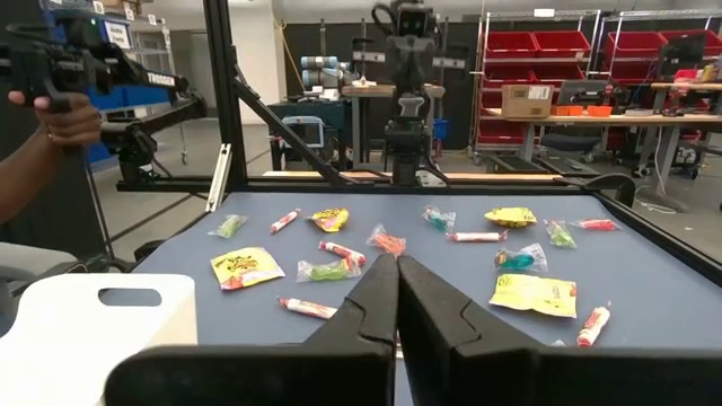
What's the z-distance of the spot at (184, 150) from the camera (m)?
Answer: Looks like 4.323m.
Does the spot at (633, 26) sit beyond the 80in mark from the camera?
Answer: Yes.
